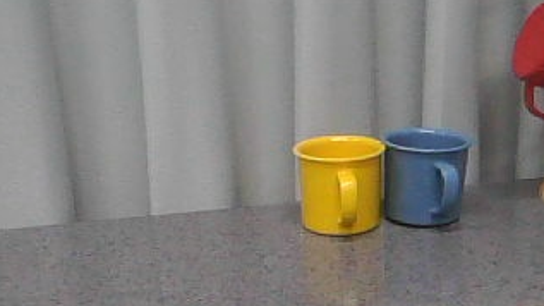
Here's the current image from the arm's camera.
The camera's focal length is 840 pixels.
the blue mug at (424, 157) width across - 6.7 cm.
the yellow mug at (340, 165) observed depth - 66.4 cm.
object width the yellow mug at (340, 165) - 6.6 cm.
the blue mug at (424, 157) distance from viewpoint - 67.8 cm.
